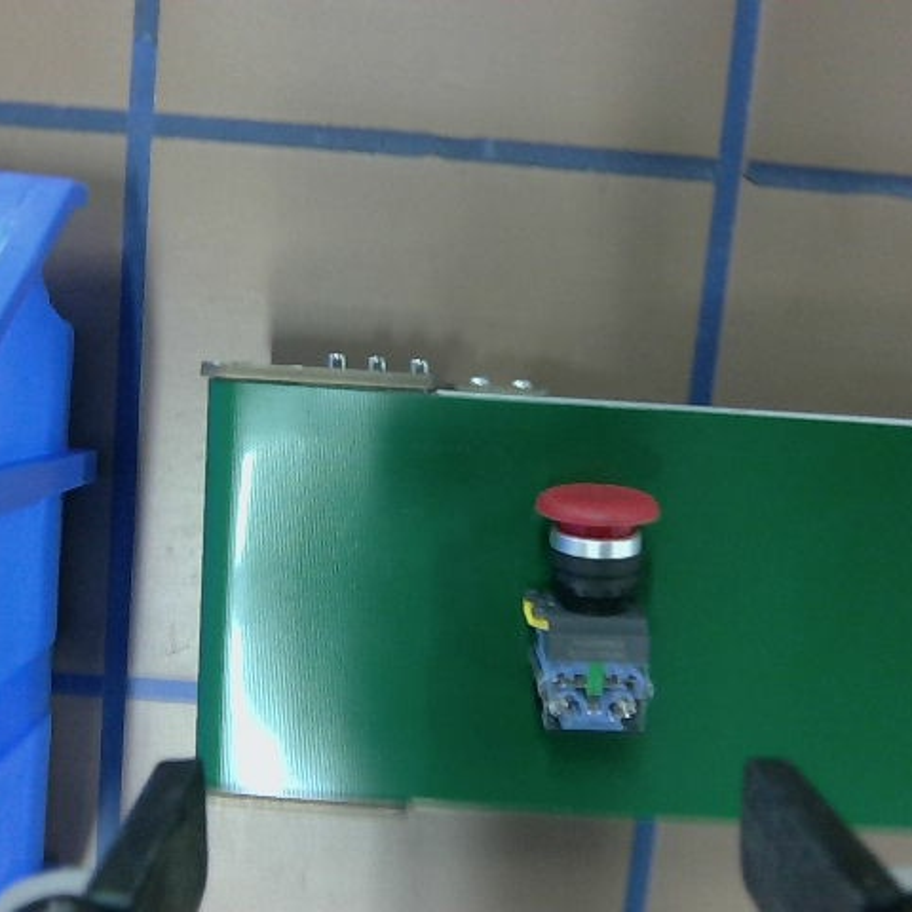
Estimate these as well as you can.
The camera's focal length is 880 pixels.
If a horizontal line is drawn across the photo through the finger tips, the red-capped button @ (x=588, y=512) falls above it.
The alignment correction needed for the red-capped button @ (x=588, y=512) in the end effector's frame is 4.4 cm right and 2.5 cm up.
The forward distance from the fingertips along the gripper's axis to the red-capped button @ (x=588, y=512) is 13.3 cm.
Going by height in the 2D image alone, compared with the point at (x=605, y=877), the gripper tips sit higher.
